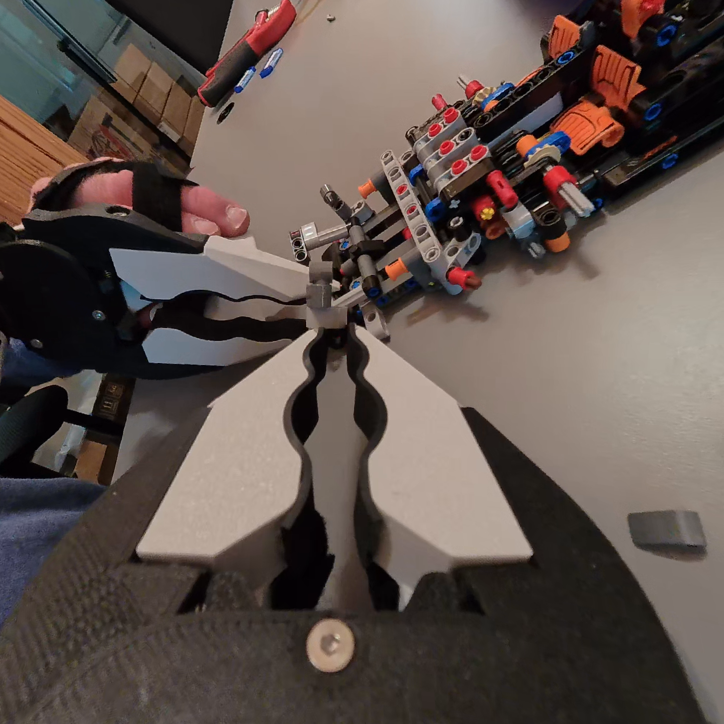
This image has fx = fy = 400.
Between the spot at column 125, row 386 and the spot at column 581, row 129, the object deeper in the scene is the spot at column 125, row 386.
Between the spot at column 287, row 206 and the spot at column 348, row 583, the object deeper in the scene is the spot at column 287, row 206.
Between the spot at column 290, row 7 and the spot at column 34, row 240, the object deeper in the scene is the spot at column 290, row 7.
